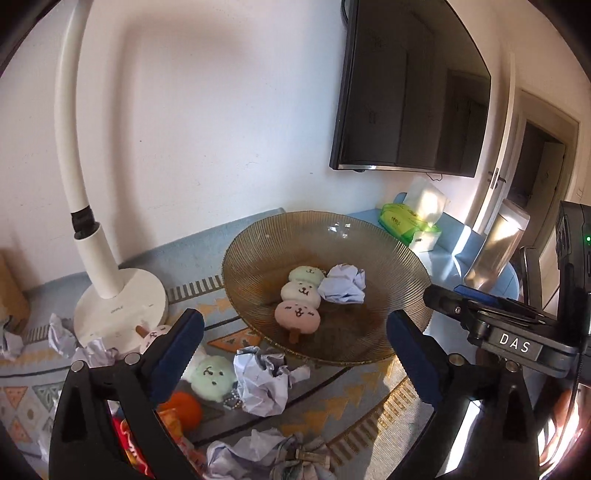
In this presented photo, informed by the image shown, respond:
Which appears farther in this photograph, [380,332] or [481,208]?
[481,208]

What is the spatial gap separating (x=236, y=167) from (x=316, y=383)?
32.8cm

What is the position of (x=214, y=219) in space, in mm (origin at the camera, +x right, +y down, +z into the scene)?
(-135, -47, 375)

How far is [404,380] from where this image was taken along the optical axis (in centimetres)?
21.6

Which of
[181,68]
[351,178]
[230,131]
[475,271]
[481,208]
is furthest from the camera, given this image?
[481,208]

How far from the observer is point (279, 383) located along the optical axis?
179mm

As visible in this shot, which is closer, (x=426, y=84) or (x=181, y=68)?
(x=181, y=68)

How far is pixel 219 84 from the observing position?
0.829 ft

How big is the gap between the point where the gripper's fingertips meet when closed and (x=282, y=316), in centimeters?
13.3

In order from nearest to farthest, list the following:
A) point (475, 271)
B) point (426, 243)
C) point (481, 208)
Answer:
1. point (475, 271)
2. point (426, 243)
3. point (481, 208)

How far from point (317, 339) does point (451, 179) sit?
1023 mm

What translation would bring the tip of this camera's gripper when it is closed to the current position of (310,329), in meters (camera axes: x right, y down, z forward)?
(0.020, 0.060, 0.117)

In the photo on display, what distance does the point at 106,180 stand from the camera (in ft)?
0.760

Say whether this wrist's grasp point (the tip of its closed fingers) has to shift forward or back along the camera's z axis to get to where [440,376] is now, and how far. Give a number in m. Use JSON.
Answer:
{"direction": "back", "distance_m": 0.075}

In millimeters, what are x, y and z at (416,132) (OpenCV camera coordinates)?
(259, -239, 383)

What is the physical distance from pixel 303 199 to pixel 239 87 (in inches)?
10.19

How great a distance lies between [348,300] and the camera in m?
0.274

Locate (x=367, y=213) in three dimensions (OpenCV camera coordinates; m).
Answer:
(0.202, -0.090, 0.590)

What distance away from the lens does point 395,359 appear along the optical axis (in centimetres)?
24.3

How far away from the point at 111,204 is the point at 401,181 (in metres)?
0.733

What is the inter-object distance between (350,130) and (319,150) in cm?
12.2

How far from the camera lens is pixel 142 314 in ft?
0.767

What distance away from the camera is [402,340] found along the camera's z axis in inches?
3.37

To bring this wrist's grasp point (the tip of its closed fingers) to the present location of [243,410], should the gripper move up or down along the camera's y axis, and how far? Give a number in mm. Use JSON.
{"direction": "down", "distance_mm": 130}

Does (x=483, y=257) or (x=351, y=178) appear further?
(x=351, y=178)

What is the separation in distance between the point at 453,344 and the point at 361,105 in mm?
388

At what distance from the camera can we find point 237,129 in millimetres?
309
